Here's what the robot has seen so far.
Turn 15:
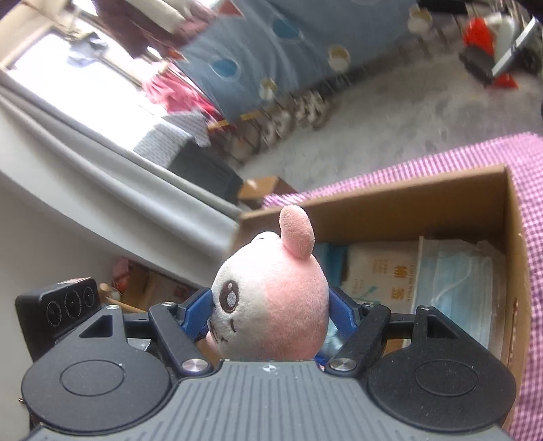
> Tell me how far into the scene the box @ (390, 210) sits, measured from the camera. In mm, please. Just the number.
246
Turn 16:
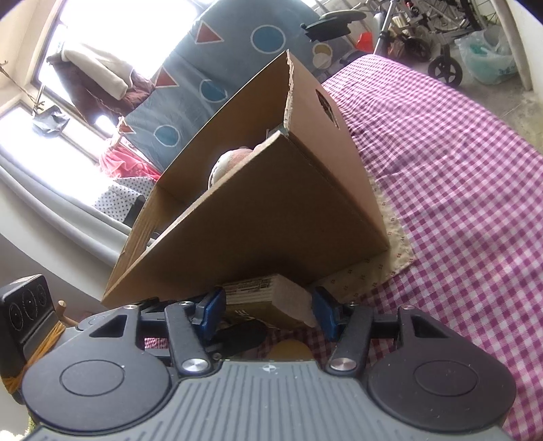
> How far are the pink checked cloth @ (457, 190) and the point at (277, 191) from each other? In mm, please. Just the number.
136
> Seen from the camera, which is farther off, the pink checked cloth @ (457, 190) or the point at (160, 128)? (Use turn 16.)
point at (160, 128)
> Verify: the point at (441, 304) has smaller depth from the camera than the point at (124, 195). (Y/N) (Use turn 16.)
Y.
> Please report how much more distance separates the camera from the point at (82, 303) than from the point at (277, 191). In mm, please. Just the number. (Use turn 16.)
935
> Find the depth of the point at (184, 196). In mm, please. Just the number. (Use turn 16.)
499
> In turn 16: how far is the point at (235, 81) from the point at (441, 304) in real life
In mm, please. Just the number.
1727
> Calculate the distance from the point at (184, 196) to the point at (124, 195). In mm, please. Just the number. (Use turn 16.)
1195
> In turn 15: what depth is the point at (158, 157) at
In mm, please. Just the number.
1264
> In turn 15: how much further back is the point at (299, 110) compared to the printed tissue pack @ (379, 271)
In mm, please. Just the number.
1267
